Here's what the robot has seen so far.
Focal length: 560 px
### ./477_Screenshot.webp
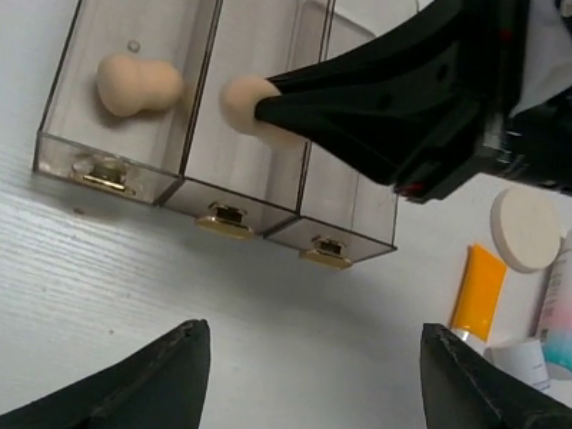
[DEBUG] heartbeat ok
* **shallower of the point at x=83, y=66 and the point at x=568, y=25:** point at x=568, y=25
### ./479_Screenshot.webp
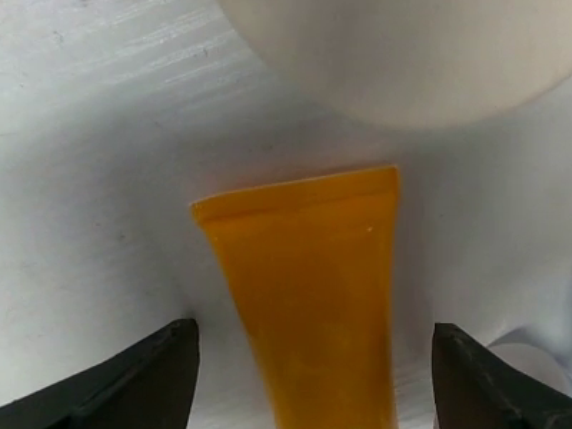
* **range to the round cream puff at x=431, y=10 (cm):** 10.2
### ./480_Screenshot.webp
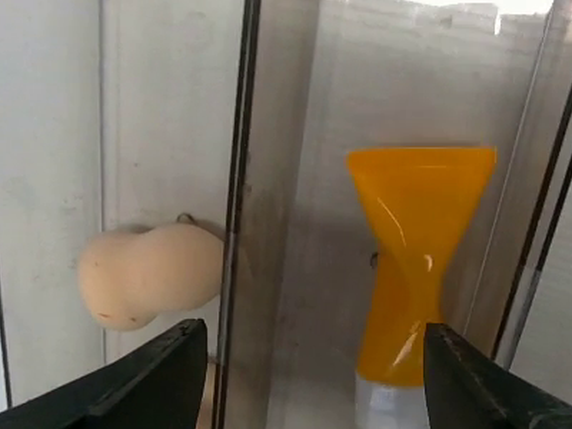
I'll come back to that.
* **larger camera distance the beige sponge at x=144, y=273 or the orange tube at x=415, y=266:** beige sponge
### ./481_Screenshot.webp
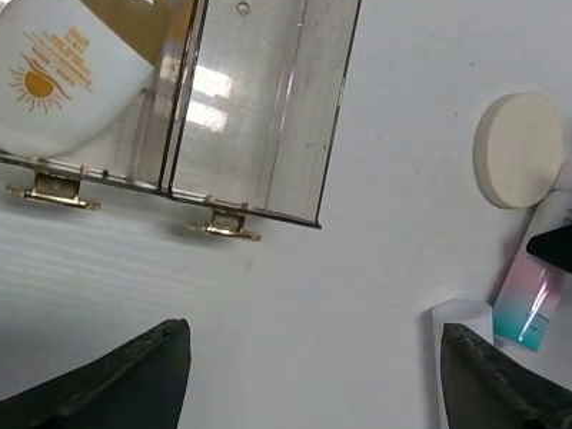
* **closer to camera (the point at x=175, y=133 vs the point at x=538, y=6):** point at x=175, y=133
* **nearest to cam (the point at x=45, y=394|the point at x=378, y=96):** point at x=45, y=394
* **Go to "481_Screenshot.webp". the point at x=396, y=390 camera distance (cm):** 40.8
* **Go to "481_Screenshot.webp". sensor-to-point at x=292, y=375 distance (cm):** 36.5
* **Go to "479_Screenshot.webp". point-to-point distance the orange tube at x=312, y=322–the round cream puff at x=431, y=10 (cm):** 7.3
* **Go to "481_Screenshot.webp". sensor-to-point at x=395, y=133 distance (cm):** 38.3
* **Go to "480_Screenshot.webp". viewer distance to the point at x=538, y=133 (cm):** 18.4
